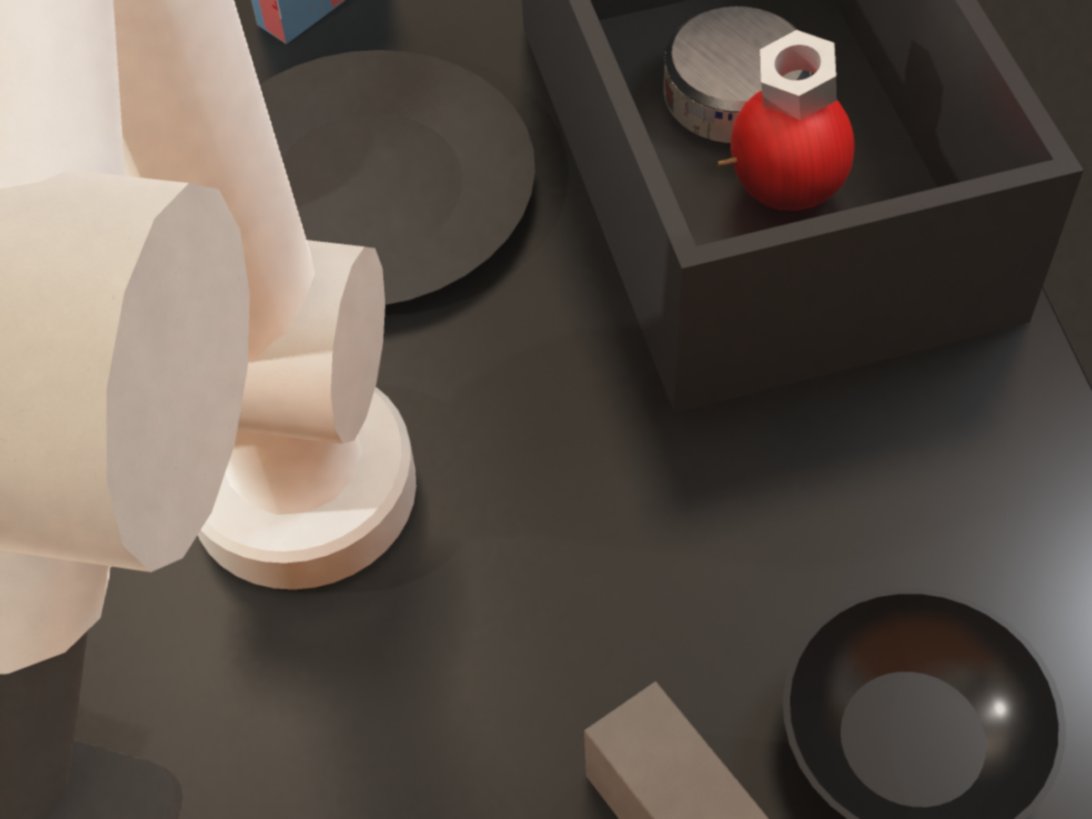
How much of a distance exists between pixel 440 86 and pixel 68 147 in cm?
62.9

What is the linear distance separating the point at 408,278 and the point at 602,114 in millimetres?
141

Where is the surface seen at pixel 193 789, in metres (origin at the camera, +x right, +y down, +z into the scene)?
(-0.161, 0.173, 0.741)

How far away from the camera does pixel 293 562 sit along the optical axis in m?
0.77

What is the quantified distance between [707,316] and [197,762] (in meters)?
0.32

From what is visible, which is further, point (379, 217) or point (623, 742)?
point (379, 217)

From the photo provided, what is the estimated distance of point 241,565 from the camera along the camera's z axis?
2.567 feet

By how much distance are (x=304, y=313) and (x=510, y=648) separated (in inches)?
8.04

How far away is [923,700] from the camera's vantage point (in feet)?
2.45

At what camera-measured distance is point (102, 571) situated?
1.304 feet

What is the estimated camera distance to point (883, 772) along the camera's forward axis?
2.394 feet

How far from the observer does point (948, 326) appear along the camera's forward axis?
851 mm

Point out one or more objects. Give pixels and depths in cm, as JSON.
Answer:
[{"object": "plate", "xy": [402, 162], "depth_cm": 94.5}]

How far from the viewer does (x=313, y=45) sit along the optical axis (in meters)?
1.01

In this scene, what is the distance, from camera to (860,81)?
0.97 meters

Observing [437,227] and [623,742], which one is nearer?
[623,742]

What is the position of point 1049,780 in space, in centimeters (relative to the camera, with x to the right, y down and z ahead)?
(21.5, 15.9, 69.5)

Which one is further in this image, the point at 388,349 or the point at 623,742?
the point at 388,349
